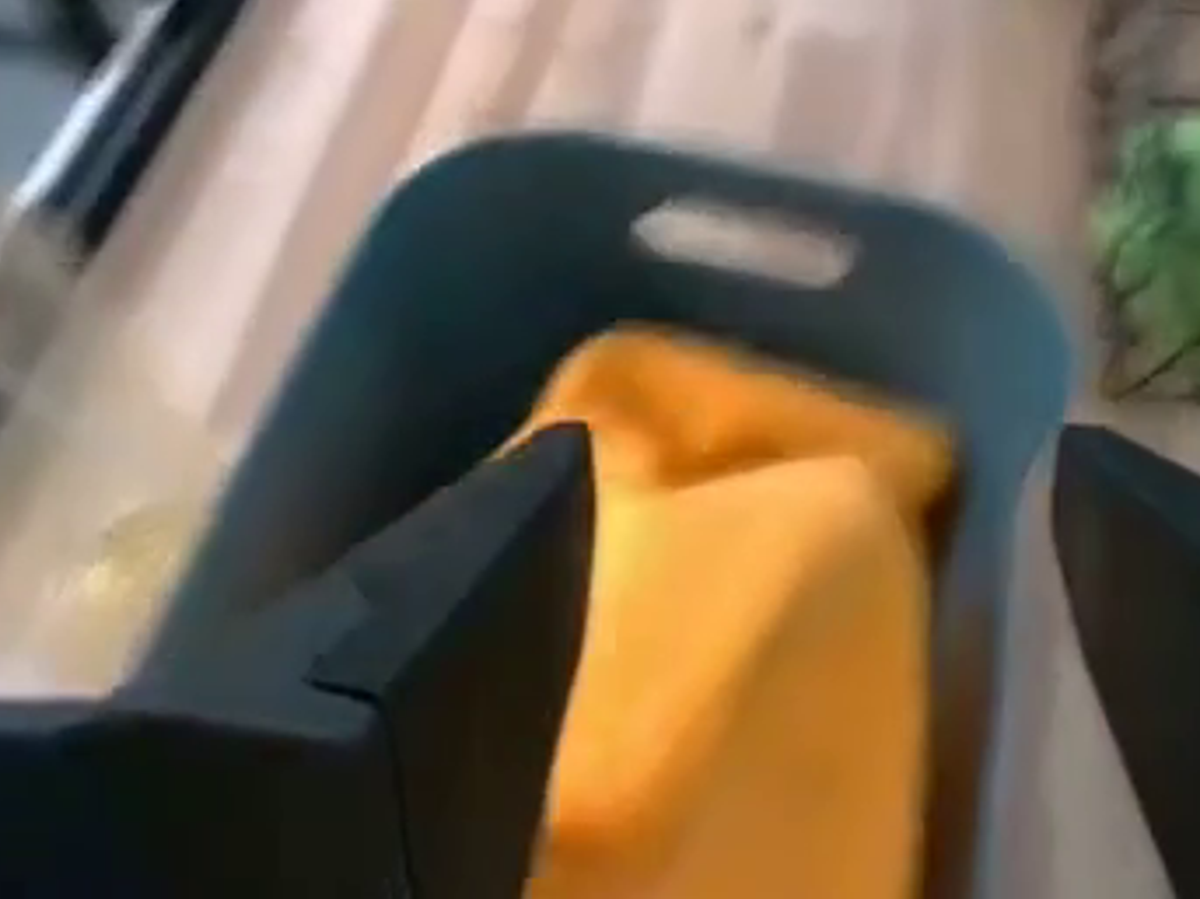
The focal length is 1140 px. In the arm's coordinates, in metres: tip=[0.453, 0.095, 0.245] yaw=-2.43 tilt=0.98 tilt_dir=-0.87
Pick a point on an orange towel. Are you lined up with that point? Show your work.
Orange towel: at (739, 746)
Where the gripper would land if it went straight down: (778, 842)
Error right in the picture ≈ -0.009 m
Error up in the picture ≈ 0.017 m
Picture right, in the arm's axes = (cos(yaw), sin(yaw)) = (cos(-2.43), sin(-2.43)) = (-0.757, -0.653)
Picture up, in the arm's axes = (-sin(yaw), cos(yaw)) = (0.653, -0.757)
Move = error right × picture right + error up × picture up = -0.009 × (-0.757, -0.653) + 0.017 × (0.653, -0.757) = (0.018, -0.007) m
Goal = tip + move = (0.453, 0.095) + (0.018, -0.007) = (0.471, 0.088) m
Length of the move = √(0.018² + (-0.007)²) = 0.019 m
Lined up (within 0.02 m)? 0.019 < 0.02, so yes
